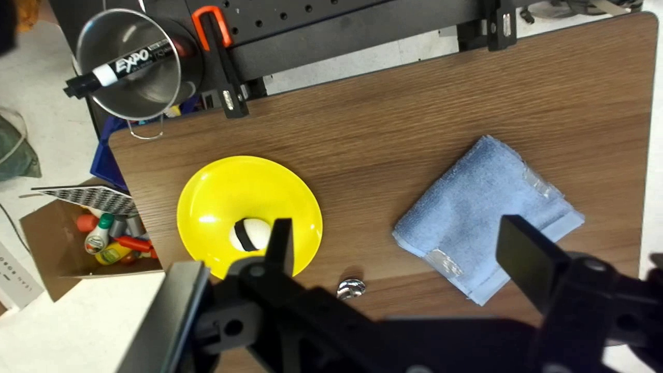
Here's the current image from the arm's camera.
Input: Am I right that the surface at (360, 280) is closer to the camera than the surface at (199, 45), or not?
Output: No
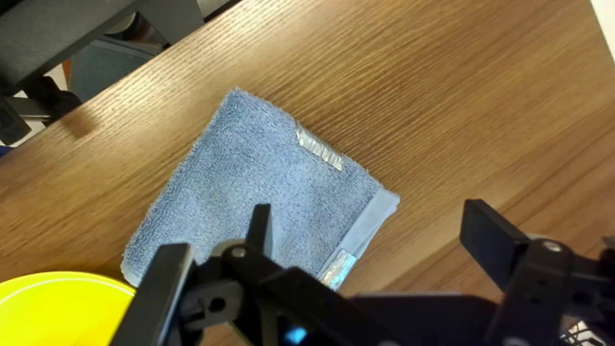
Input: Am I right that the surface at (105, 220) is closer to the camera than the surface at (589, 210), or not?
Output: Yes
